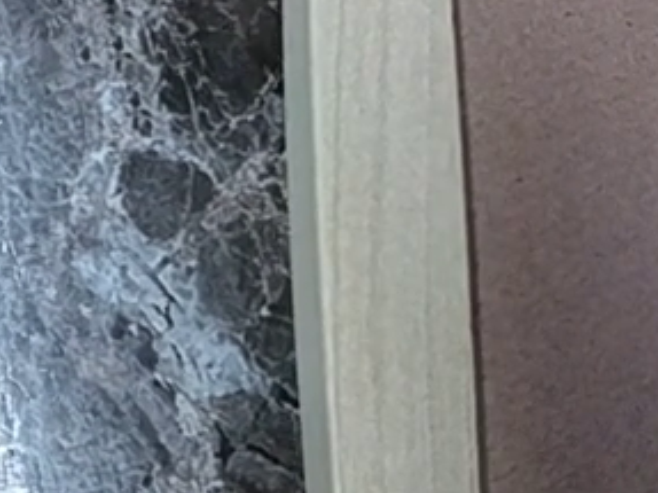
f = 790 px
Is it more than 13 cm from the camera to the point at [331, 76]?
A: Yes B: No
B
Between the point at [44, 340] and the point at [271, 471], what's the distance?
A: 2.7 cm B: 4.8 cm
B
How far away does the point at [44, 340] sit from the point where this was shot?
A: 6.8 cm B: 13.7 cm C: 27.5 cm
B
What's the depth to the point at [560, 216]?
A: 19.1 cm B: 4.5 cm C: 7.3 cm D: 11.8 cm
D
